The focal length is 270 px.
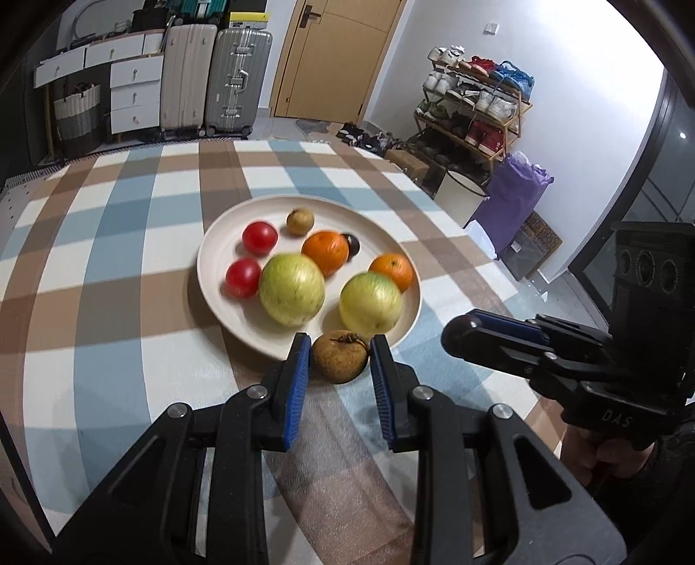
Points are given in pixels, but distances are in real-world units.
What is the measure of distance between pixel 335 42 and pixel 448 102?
1234mm

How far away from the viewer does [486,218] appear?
1.47 m

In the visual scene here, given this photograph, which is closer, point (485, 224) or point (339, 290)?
point (339, 290)

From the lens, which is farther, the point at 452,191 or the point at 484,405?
the point at 452,191

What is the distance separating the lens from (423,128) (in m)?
1.97

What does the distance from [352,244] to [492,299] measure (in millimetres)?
244

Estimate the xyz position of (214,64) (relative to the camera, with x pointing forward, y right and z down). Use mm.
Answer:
(1220, -833, -1379)

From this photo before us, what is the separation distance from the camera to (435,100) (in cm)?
170.6

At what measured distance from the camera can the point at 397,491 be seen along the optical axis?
157mm

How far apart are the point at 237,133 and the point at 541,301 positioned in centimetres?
251.8

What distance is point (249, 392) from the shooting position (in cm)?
7.8

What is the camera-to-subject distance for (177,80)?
1.19 metres

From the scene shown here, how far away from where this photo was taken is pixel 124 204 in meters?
0.28

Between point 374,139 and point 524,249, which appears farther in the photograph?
point 374,139

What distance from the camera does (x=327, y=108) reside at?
2.39 metres

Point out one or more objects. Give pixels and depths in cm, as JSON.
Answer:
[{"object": "brown fruit", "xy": [340, 357], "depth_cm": 13.0}, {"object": "plate", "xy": [208, 243], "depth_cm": 24.6}]

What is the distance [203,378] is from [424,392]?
17.9cm

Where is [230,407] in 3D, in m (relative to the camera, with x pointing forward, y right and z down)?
(0.069, -0.033, 0.041)
